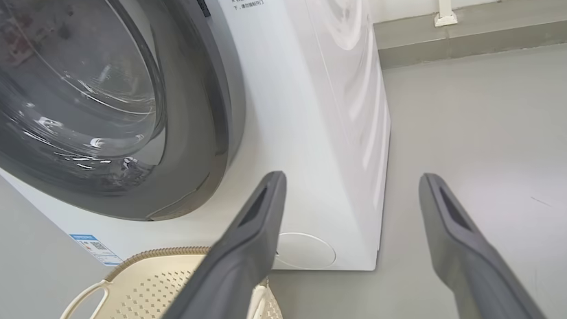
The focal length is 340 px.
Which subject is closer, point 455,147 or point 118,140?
point 118,140

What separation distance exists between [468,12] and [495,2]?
0.338 feet

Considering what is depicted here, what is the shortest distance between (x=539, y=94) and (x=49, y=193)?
994 mm

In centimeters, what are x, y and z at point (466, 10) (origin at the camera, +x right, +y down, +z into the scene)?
(63.0, -51.5, 102.5)

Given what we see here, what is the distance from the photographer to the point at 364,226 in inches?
18.67

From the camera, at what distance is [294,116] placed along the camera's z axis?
360mm

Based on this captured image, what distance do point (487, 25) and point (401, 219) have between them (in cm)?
72.8

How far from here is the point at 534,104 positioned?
0.690 metres

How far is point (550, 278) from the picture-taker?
0.416 metres

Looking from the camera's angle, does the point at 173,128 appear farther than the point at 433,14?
No

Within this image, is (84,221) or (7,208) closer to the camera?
(84,221)

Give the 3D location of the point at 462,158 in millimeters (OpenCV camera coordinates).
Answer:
(375, 2, 653)

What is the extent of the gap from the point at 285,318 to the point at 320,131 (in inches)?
13.07

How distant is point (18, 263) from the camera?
943 millimetres

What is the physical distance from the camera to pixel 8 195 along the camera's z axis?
4.220 ft

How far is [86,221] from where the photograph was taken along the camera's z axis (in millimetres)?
654

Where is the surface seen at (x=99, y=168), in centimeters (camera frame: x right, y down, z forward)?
(-24.0, 1.0, 48.8)

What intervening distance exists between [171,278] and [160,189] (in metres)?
0.215

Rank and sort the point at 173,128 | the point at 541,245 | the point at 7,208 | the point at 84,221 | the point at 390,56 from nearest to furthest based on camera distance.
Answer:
1. the point at 173,128
2. the point at 541,245
3. the point at 84,221
4. the point at 390,56
5. the point at 7,208

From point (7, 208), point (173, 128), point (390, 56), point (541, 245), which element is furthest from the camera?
point (7, 208)

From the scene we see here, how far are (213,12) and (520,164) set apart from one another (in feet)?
1.992

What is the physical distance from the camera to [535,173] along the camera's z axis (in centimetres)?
55.2

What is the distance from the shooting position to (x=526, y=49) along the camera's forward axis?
0.876 m
